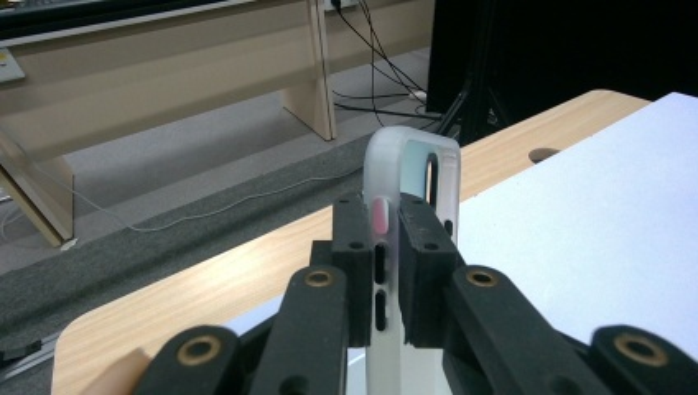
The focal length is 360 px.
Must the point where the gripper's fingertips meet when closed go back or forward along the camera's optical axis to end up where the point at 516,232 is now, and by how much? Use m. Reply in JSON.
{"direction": "forward", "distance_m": 0.214}

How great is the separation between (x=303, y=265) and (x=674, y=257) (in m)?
0.317

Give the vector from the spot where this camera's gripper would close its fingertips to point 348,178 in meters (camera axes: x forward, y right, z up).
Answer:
(1.438, -0.012, 0.092)

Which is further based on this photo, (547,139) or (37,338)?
(37,338)

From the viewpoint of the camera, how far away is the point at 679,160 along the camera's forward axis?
15.29 inches

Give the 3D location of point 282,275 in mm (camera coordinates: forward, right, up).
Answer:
(338, -63, -73)

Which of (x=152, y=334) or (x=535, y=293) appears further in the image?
(x=152, y=334)

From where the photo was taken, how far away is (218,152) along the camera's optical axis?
1.819 meters

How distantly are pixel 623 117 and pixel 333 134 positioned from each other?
4.509 feet

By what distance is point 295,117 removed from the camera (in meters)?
2.040

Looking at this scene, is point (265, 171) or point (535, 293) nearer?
point (535, 293)

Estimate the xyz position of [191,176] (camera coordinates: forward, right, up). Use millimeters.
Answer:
(1671, -735, 100)

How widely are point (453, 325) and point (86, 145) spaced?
156.4 cm

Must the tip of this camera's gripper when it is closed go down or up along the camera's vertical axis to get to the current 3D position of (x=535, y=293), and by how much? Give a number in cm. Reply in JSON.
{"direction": "down", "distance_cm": 6.7}

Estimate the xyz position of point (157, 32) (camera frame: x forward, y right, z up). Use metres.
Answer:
(1.207, -0.652, 0.566)

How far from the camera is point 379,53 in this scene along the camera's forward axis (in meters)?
1.647

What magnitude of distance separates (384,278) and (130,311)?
31.1 cm

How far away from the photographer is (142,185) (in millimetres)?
1651

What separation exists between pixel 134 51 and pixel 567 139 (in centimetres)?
132.4

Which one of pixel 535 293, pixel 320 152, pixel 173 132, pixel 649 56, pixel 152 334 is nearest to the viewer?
pixel 535 293

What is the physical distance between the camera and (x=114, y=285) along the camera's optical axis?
1.199 m

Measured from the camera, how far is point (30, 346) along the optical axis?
1.027 m

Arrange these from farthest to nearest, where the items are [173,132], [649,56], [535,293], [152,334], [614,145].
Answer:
1. [173,132]
2. [649,56]
3. [614,145]
4. [152,334]
5. [535,293]

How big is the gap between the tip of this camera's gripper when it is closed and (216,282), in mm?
271

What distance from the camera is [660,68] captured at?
0.903 meters

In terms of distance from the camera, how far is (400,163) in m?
0.113

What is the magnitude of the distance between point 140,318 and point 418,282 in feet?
1.052
